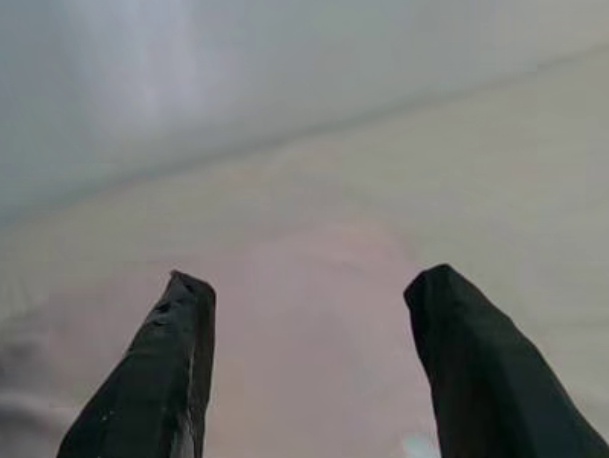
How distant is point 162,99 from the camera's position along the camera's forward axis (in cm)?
81.9

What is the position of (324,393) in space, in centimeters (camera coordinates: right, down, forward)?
(1.1, 9.4, 35.8)

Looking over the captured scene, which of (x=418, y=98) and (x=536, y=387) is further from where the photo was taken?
(x=418, y=98)

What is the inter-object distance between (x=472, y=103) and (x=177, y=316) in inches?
37.81

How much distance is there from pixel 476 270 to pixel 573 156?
0.928 ft

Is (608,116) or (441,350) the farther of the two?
(608,116)

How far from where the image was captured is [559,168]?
82.9 centimetres

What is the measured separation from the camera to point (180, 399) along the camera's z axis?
0.074m

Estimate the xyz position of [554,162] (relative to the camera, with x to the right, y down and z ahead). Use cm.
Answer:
(32.4, -8.6, 84.0)

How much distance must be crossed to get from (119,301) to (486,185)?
52.0cm

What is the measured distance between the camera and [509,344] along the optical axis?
83mm

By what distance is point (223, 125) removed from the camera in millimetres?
874

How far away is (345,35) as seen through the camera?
89.4cm

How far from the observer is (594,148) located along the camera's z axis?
0.863 m

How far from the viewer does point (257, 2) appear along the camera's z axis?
2.683ft

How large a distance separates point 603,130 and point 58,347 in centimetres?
78.0

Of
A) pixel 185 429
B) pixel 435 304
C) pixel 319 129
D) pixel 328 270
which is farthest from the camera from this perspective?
pixel 319 129

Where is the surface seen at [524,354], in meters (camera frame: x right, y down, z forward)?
(0.028, 0.016, 0.081)

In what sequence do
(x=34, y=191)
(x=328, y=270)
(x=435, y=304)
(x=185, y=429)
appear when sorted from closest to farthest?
(x=185, y=429) → (x=435, y=304) → (x=328, y=270) → (x=34, y=191)

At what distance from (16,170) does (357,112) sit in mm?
499

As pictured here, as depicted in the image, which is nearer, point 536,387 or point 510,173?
point 536,387

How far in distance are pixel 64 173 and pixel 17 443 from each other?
19.55 inches

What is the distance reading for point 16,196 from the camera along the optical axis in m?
0.786
